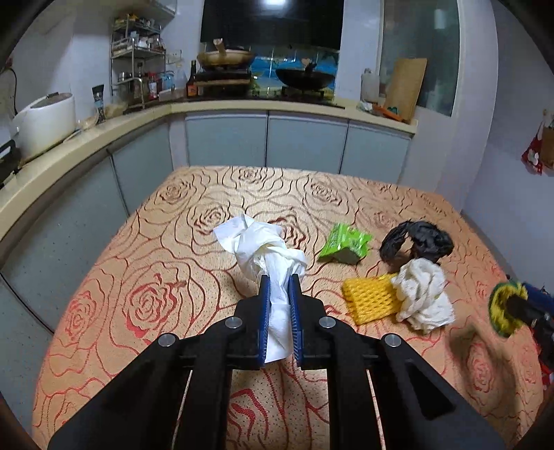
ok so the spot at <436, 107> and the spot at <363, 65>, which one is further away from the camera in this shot The spot at <363, 65>
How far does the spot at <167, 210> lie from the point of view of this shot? Around 29.4 centimetres
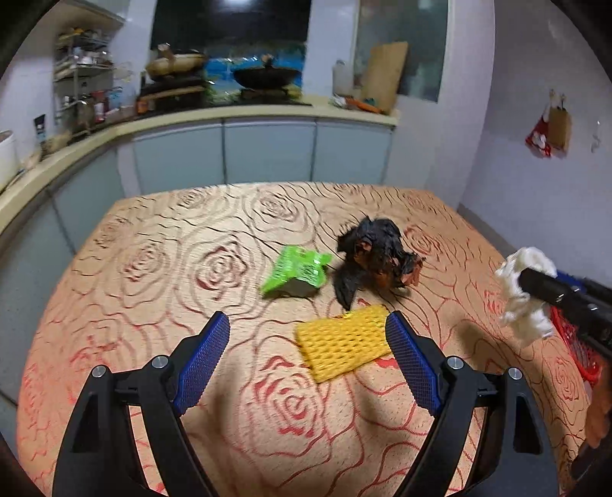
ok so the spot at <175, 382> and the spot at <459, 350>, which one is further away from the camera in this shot The spot at <459, 350>
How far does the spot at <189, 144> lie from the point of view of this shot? Around 72.9 centimetres
